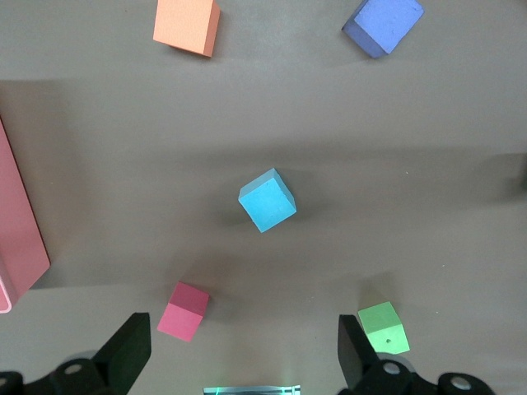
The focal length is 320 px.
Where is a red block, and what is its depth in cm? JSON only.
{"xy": [184, 314], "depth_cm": 50.6}
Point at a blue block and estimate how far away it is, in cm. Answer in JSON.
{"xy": [266, 197], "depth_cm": 43.5}
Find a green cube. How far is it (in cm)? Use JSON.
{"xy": [383, 328], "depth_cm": 51.6}
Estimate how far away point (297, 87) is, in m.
0.446
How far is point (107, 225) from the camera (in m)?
0.515
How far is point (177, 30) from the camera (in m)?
0.364
